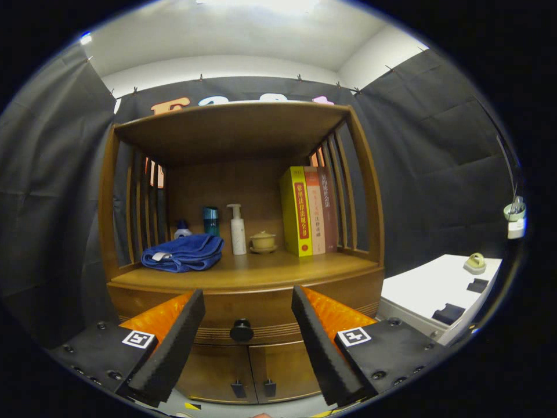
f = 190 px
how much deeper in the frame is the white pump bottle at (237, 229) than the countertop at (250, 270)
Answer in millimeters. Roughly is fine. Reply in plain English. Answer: The depth gap between the countertop at (250, 270) and the farther white pump bottle at (237, 229) is 252 mm.
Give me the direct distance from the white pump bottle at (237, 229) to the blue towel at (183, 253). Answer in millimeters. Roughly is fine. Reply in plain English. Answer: The white pump bottle at (237, 229) and the blue towel at (183, 253) are 272 mm apart.
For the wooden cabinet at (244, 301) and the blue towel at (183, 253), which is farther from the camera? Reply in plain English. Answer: Of the pair the wooden cabinet at (244, 301) and the blue towel at (183, 253), the one farther out is the blue towel.
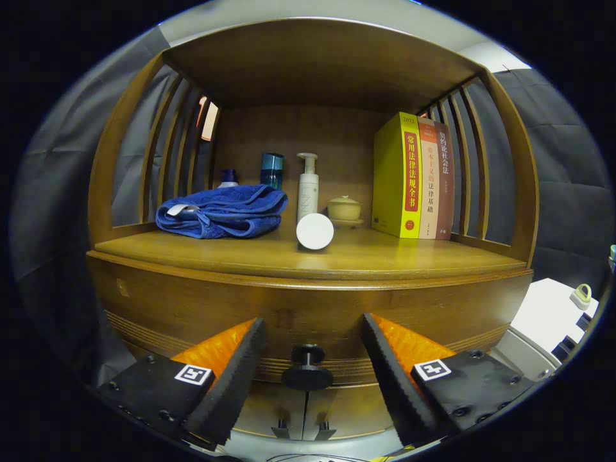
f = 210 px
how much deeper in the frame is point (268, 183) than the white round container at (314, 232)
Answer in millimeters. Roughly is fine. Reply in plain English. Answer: The depth gap between the white round container at (314, 232) and the farther point (268, 183) is 296 mm.
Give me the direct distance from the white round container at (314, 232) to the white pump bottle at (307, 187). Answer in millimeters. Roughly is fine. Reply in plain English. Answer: The white round container at (314, 232) and the white pump bottle at (307, 187) are 326 mm apart.
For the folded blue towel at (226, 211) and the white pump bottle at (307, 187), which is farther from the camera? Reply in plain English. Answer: Of the pair the folded blue towel at (226, 211) and the white pump bottle at (307, 187), the one farther out is the white pump bottle.
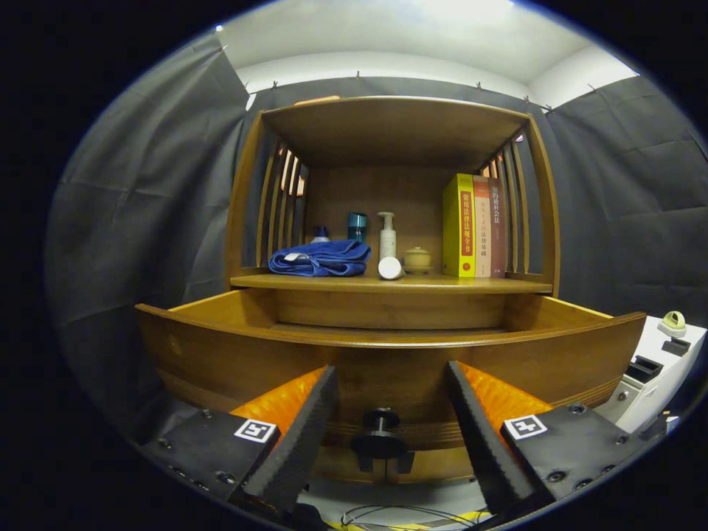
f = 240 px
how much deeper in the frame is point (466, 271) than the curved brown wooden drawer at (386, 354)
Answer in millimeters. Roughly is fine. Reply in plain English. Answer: The depth gap between the curved brown wooden drawer at (386, 354) and the farther point (466, 271) is 360 mm.
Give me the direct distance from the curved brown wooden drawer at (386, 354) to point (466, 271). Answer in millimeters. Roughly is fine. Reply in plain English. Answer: The curved brown wooden drawer at (386, 354) and point (466, 271) are 433 mm apart.
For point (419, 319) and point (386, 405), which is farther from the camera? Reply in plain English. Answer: Of the pair point (419, 319) and point (386, 405), the one farther out is point (419, 319).
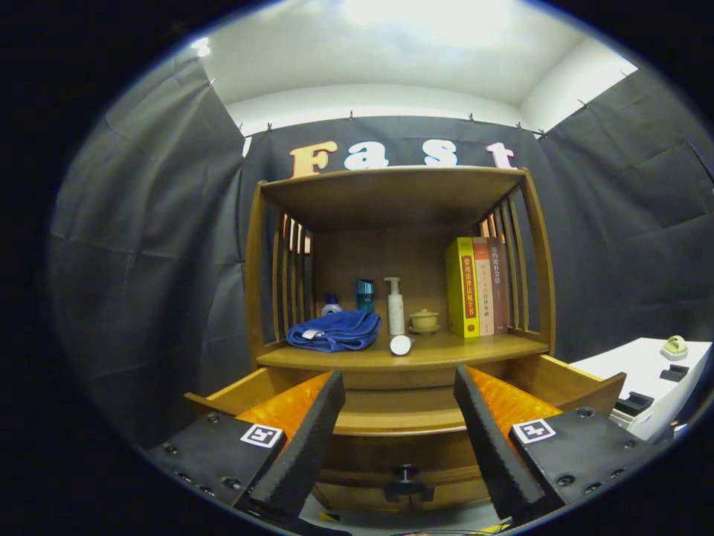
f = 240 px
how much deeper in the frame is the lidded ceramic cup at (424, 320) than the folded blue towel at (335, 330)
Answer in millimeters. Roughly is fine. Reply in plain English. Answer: The depth gap between the folded blue towel at (335, 330) and the farther lidded ceramic cup at (424, 320) is 106 mm.
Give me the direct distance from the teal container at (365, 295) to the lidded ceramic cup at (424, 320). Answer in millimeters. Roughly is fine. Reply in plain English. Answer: The teal container at (365, 295) and the lidded ceramic cup at (424, 320) are 197 mm apart.
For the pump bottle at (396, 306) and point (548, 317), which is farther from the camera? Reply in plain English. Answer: Of the pair the pump bottle at (396, 306) and point (548, 317), the one farther out is the pump bottle at (396, 306).
